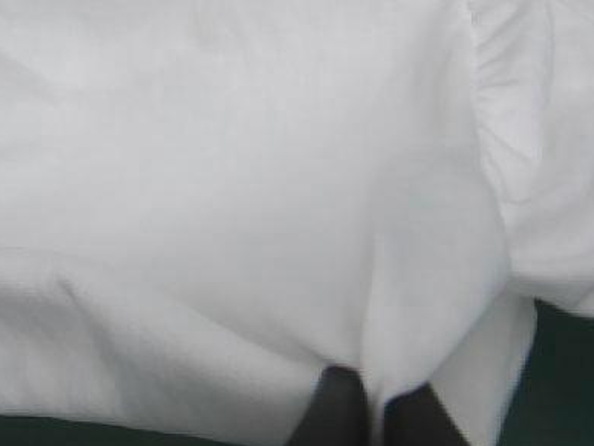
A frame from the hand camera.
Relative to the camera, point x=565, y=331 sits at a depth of 10 inches.
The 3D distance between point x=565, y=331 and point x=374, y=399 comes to 7 inches.
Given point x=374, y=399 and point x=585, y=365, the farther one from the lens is point x=585, y=365.
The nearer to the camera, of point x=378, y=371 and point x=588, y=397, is point x=378, y=371.
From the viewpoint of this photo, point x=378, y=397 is 4 inches away.
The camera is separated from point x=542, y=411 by 10 inches.
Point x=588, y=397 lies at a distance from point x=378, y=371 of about 7 inches.
